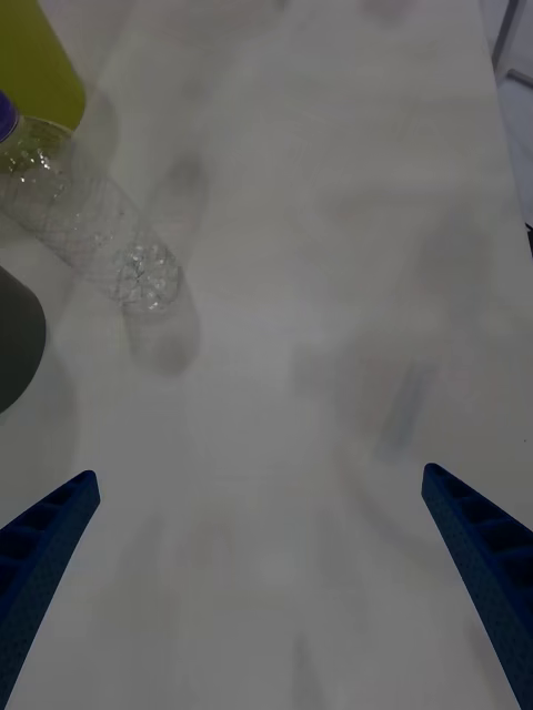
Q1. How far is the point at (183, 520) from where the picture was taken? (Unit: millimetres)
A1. About 334 millimetres from the camera.

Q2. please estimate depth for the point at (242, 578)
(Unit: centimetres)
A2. Somewhere near 31.3 centimetres.

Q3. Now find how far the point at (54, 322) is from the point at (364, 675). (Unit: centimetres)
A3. It's about 38.1 centimetres.

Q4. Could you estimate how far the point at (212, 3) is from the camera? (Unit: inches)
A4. Looks like 19.6 inches.

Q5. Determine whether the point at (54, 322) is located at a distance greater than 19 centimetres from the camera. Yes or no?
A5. Yes.

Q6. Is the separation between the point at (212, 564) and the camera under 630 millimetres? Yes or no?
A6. Yes.

